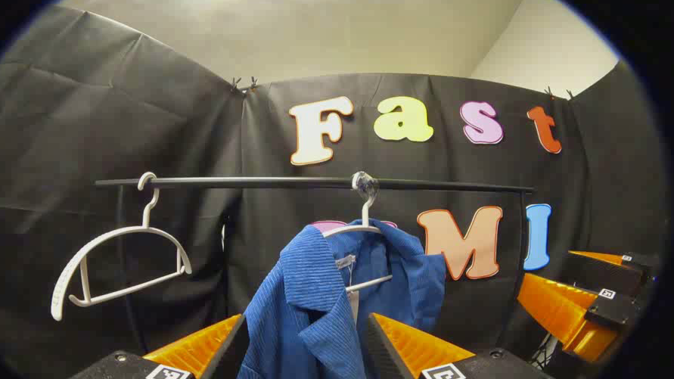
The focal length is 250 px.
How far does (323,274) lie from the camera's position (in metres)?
0.21

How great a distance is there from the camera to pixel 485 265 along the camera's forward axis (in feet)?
2.23

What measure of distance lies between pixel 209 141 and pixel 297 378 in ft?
3.00

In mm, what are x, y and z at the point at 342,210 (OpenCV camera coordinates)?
(20, 87, 870)

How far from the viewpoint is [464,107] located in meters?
0.86

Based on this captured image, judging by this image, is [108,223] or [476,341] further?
[476,341]

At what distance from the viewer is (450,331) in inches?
25.52

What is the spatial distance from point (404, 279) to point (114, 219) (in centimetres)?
65.3

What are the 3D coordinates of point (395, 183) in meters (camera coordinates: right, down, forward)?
(0.091, -0.011, 0.369)

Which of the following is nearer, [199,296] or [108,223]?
[108,223]

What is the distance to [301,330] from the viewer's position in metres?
0.18

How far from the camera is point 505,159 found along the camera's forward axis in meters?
0.78

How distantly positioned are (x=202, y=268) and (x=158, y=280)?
1.469ft

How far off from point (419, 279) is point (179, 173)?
29.43 inches

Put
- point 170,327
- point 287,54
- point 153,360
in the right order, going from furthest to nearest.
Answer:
1. point 287,54
2. point 170,327
3. point 153,360

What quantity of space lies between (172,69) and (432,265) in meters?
1.03

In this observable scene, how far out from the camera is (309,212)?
2.914ft

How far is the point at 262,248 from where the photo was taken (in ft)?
2.84

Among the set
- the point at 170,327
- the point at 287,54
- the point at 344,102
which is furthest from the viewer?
the point at 287,54

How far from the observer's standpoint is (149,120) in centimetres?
55.0

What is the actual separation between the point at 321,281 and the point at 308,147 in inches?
31.51

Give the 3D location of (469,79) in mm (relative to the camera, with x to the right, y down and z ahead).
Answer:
(632, -587, 896)

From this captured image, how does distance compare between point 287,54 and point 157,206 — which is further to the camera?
point 287,54
